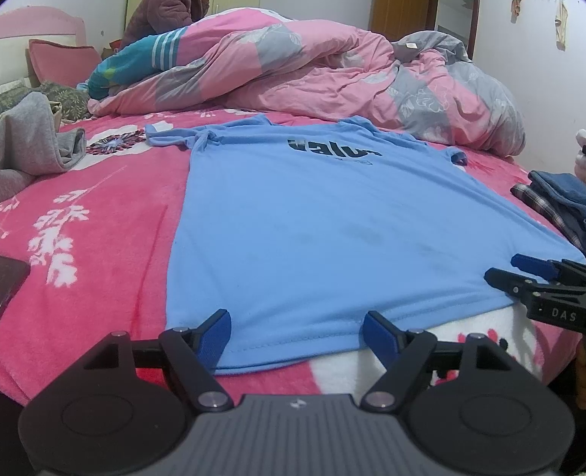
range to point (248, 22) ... 66.6cm
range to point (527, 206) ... 39.6cm
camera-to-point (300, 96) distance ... 68.1cm
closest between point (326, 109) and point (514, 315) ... point (514, 315)
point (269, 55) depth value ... 64.2cm
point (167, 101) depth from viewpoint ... 63.7cm
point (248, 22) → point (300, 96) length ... 32.0cm
